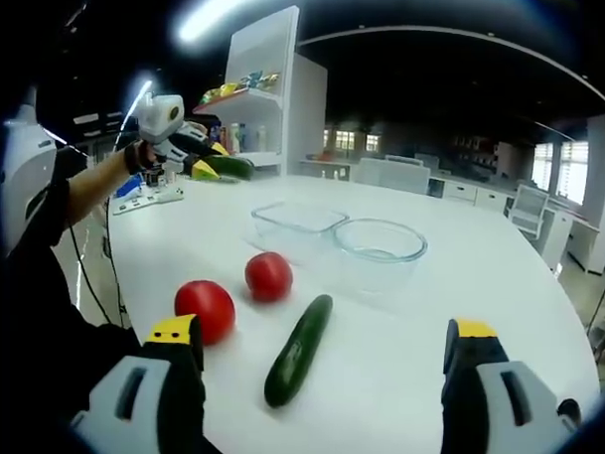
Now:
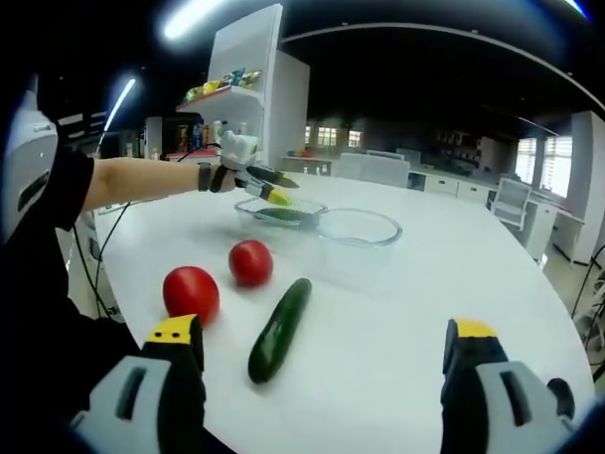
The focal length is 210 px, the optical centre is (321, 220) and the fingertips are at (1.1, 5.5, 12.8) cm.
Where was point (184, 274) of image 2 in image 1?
[197, 288]
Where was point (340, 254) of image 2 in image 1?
[364, 269]
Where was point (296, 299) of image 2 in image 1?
[317, 318]
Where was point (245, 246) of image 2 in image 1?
[263, 258]
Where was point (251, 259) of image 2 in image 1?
[269, 272]
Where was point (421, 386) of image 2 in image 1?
[434, 399]
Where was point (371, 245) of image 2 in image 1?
[397, 261]
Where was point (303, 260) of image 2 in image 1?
[324, 275]
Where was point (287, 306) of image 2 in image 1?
[307, 325]
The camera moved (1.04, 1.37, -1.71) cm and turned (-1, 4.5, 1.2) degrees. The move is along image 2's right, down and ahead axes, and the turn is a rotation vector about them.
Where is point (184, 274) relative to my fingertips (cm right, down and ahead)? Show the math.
Match in image 1: (197, 288)
Lens distortion: too large to triangulate
Depth ≈ 19.4 cm
Right of the camera ≈ -15.5 cm
Down from the camera ≈ 6.1 cm
From the fingertips = (right, down, depth) − fingertips = (-15.5, 6.1, 19.4) − (1.1, 5.5, 12.8) = (-16.6, 0.6, 6.6) cm
Between the fingers? no
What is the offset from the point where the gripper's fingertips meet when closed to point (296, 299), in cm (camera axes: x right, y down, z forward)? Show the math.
Match in image 1: (317, 318)
Lens distortion: too large to triangulate
Depth ≈ 23.3 cm
Right of the camera ≈ -3.0 cm
Down from the camera ≈ 9.3 cm
From the fingertips = (right, down, depth) − fingertips = (-3.0, 9.3, 23.3) − (1.1, 5.5, 12.8) = (-4.1, 3.8, 10.5) cm
Between the fingers? no
